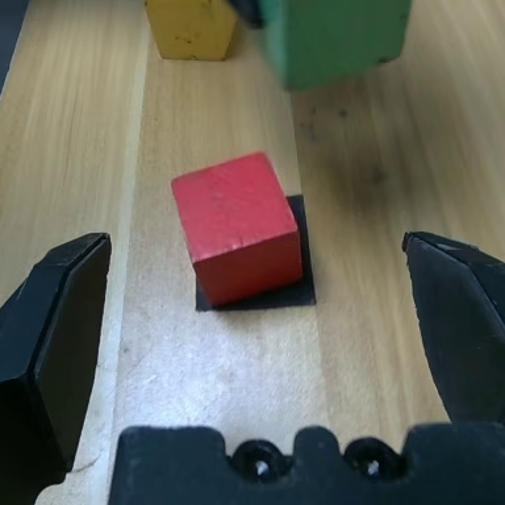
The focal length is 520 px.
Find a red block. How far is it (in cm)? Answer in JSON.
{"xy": [236, 224], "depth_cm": 18.9}
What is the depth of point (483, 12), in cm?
28.2
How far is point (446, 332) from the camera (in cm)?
10.3
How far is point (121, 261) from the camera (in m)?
0.232
